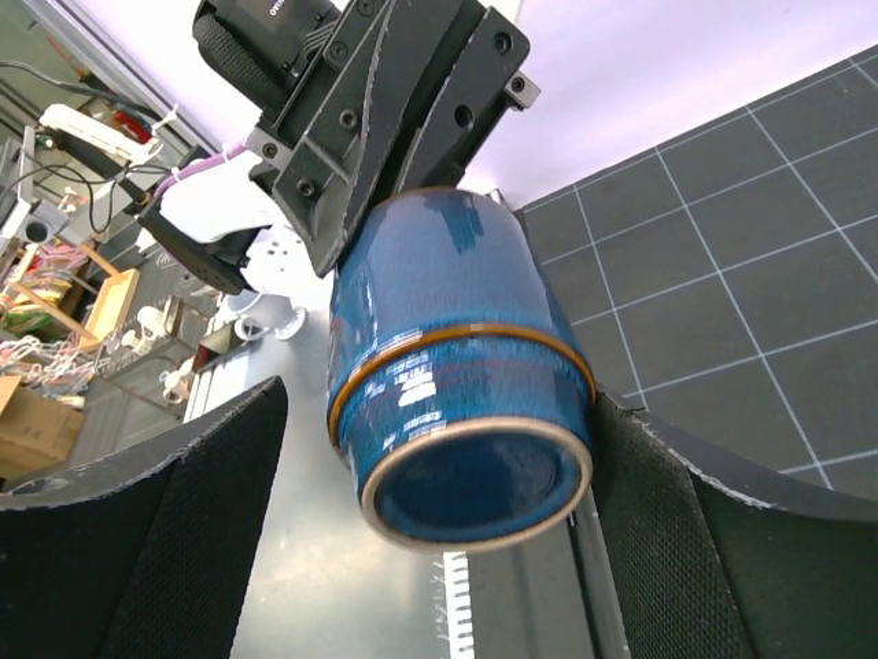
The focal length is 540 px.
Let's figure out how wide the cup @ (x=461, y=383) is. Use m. 0.058 m
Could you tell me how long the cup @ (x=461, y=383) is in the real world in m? 0.092 m
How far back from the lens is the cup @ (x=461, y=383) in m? 0.102 m
